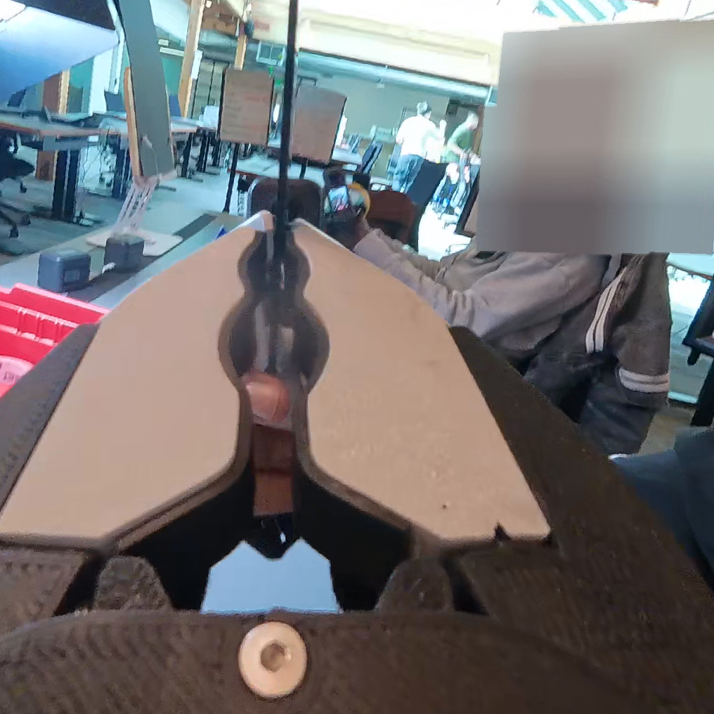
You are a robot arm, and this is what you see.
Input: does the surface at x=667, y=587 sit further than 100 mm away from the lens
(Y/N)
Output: N.
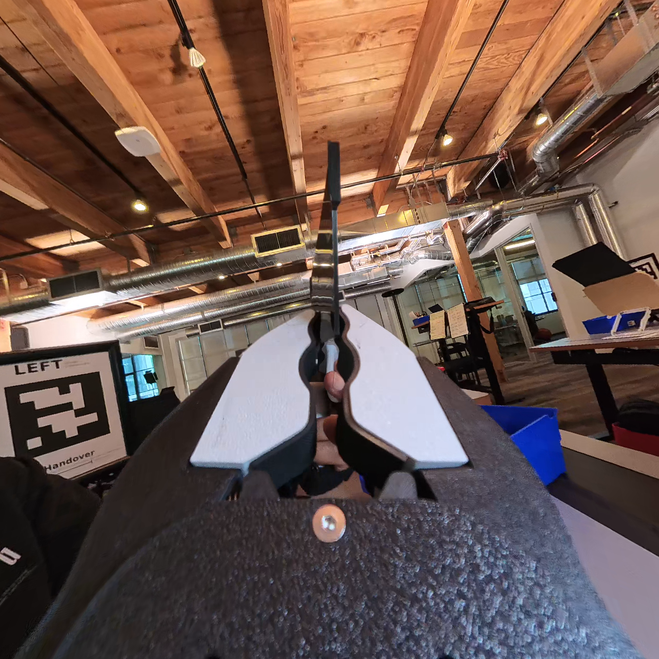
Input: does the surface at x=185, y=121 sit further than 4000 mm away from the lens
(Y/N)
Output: N.
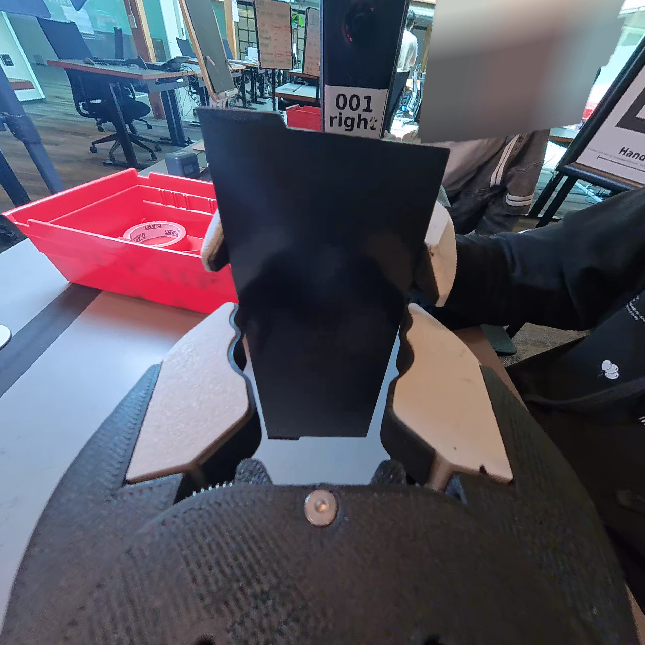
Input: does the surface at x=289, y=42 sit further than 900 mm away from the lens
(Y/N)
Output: Y.
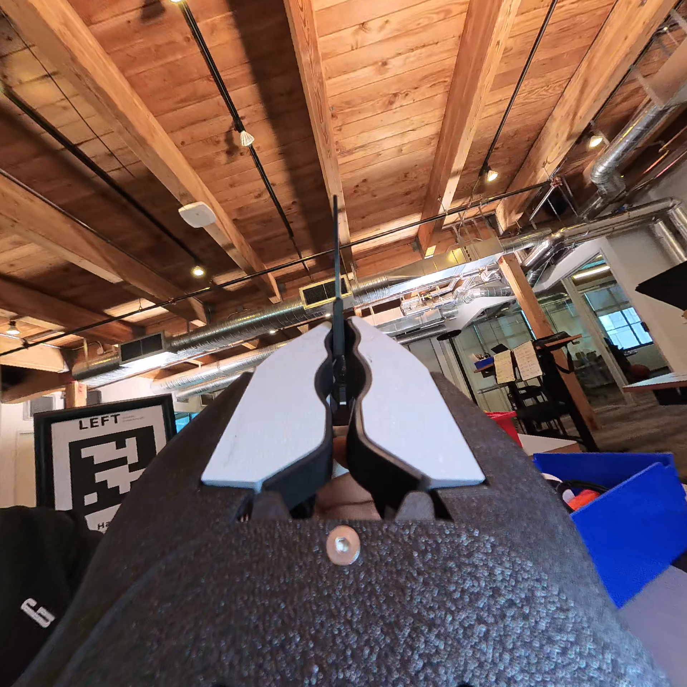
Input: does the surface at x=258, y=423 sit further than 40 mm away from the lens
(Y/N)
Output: Y.
